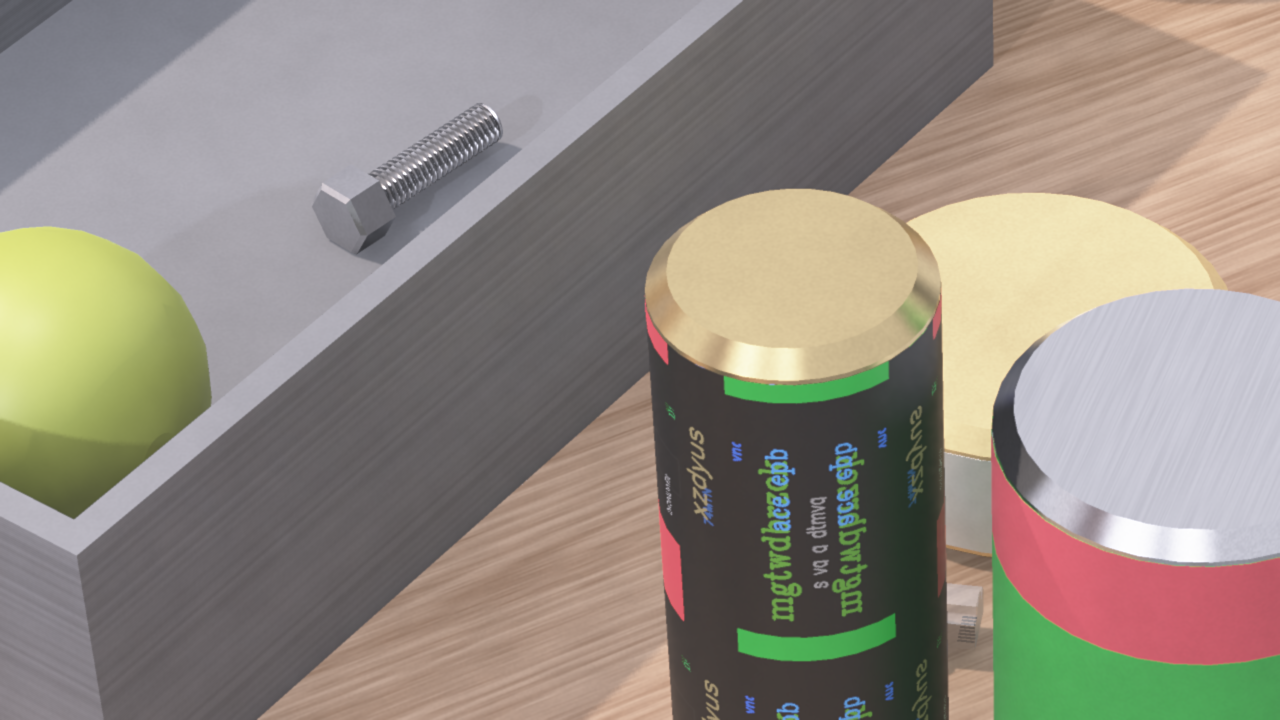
Looking through the camera, the spot at pixel [850, 559] is about 37 in away.
In this photo, of the spot at pixel [1044, 611] and the spot at pixel [410, 77], the one closer to the camera is the spot at pixel [1044, 611].
The bolt at [376, 194] lies at roughly 45 in from the camera.
In the comparison between the spot at pixel [464, 161] and the spot at pixel [1139, 377], the closer to the camera is the spot at pixel [1139, 377].
Looking through the camera, the spot at pixel [584, 114] is about 42 in away.
The spot at pixel [623, 632] has a depth from the camera of 41 in.
